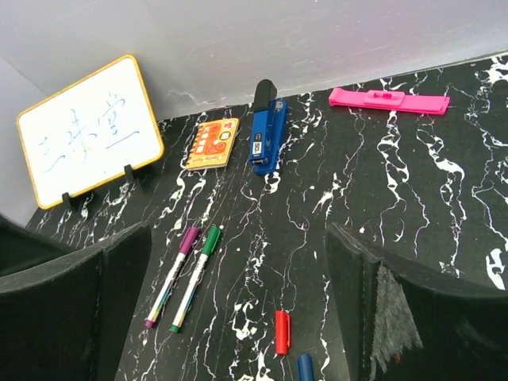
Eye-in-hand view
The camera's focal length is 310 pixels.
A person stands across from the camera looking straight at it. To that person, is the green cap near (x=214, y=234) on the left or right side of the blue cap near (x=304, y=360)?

right

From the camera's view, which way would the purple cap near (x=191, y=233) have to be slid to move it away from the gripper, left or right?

left

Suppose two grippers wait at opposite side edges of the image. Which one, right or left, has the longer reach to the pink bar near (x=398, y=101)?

left

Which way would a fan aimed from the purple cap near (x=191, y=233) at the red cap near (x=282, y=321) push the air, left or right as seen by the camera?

right

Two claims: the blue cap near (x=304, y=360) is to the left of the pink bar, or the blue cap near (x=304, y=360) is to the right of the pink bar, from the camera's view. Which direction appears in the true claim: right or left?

left

